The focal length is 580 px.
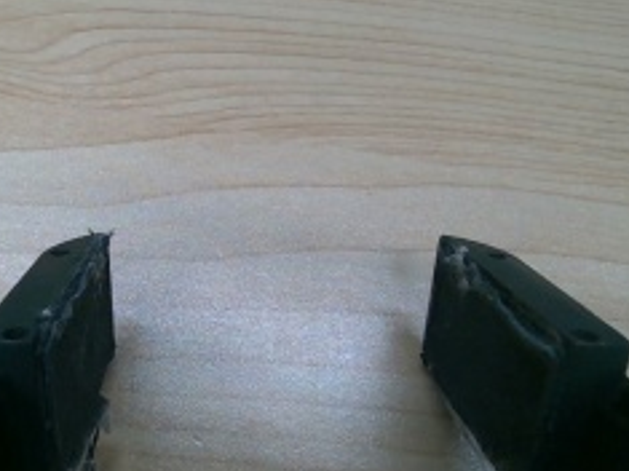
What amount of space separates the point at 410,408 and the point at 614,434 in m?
0.042

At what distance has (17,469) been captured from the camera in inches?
2.48

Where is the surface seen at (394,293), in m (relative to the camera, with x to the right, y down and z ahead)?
(0.015, 0.011, 0.118)

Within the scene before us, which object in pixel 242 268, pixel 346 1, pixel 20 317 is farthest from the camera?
pixel 346 1

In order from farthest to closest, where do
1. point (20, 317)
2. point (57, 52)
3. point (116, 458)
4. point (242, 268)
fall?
point (57, 52)
point (242, 268)
point (116, 458)
point (20, 317)

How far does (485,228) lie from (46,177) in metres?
0.094

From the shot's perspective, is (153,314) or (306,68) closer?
(153,314)

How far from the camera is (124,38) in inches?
5.68

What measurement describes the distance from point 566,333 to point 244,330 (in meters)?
0.057

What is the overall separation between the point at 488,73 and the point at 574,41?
28 millimetres

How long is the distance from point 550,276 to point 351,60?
69 mm

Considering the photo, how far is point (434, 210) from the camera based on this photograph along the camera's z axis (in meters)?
0.130

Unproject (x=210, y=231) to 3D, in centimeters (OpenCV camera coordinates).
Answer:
(-2.2, -0.1, 11.9)

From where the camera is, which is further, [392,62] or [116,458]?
[392,62]

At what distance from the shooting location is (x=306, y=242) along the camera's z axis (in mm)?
121

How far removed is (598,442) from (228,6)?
0.131 m

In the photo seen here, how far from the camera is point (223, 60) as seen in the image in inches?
5.69

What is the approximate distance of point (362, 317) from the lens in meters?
0.114

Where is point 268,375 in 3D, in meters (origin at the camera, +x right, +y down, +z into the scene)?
(-0.008, 0.026, 0.105)

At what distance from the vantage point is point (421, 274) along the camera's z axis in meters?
0.121

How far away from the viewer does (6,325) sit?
0.206 feet

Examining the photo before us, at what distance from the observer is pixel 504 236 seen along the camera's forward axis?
5.07 inches

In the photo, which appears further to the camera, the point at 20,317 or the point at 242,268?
the point at 242,268
